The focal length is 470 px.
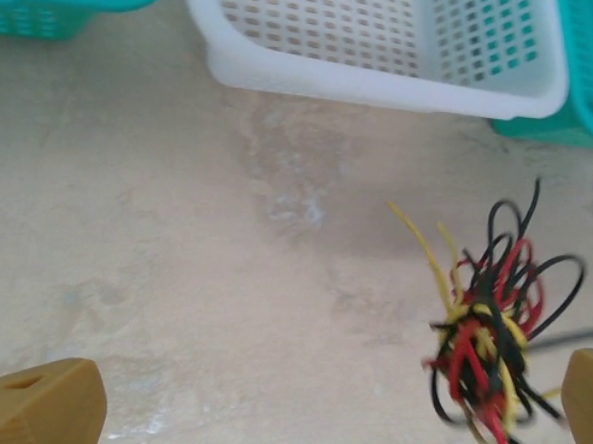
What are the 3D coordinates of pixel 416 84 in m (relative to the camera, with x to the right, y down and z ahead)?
(0.066, -0.075, 0.251)

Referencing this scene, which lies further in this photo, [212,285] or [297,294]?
[297,294]

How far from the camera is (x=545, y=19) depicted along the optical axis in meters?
0.317

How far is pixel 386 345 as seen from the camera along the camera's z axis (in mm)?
343

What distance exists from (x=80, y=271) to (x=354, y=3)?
11.10 inches

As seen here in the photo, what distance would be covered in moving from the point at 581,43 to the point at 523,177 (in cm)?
20.5

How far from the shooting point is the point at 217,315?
294mm

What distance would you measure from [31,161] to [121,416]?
14.7cm

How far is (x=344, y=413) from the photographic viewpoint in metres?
0.320

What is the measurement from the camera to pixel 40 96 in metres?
0.268

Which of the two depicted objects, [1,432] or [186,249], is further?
[186,249]

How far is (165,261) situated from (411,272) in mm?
184

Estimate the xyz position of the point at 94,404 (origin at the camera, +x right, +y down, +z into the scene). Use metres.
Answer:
(-0.040, 0.036, 0.096)

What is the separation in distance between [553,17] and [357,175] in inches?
7.11

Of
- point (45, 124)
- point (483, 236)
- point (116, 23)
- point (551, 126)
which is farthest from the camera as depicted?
point (483, 236)

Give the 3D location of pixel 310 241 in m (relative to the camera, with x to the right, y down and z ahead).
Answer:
(0.010, 0.013, 0.328)

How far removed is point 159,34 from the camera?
303 mm

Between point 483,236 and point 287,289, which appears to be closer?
point 287,289

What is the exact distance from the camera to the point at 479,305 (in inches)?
7.46

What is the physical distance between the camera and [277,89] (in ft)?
1.027

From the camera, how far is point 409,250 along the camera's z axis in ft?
1.195

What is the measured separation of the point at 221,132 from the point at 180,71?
0.155 ft

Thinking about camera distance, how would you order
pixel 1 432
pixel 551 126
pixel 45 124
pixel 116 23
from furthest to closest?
pixel 551 126
pixel 116 23
pixel 45 124
pixel 1 432
